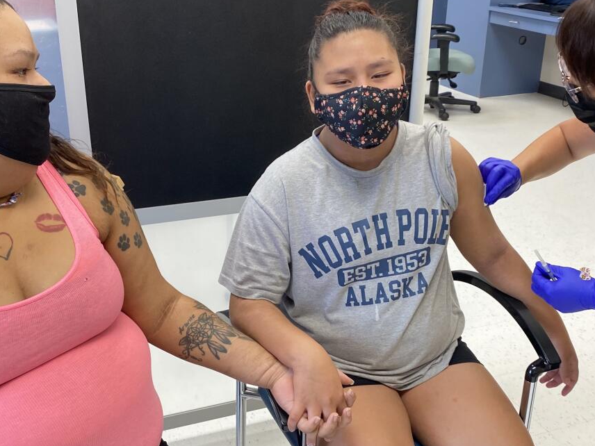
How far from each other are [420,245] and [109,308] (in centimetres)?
65

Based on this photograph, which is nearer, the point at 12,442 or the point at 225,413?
the point at 12,442

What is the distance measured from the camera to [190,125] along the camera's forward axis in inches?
69.2

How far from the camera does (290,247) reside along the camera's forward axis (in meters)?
1.38

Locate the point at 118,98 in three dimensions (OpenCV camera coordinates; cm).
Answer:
(-44, -31, 167)

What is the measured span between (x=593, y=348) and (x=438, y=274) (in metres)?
1.34

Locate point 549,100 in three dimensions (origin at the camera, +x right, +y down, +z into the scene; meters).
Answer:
(2.18, -1.06, 5.87)

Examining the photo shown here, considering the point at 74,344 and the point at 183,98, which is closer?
the point at 74,344

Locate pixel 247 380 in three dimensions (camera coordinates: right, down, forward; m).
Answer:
(-0.10, 0.30, 1.30)

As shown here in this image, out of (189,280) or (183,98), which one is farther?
(189,280)

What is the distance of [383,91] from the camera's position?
1.32 metres

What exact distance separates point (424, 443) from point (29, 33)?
1.06 metres

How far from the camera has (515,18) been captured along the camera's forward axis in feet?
17.7

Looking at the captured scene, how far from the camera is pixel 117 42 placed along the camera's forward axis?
1.62 meters

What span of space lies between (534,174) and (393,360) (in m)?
0.62

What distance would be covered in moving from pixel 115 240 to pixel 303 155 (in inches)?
17.0

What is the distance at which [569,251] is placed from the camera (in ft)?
10.6

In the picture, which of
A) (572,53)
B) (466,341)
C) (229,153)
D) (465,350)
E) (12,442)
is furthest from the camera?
(466,341)

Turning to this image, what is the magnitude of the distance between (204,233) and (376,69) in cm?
185

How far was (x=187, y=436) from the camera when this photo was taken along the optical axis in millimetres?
2072

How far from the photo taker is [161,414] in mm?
1245

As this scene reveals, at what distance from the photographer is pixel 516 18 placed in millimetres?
5386

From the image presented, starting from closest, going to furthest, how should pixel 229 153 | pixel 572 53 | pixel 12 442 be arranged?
pixel 12 442 < pixel 572 53 < pixel 229 153
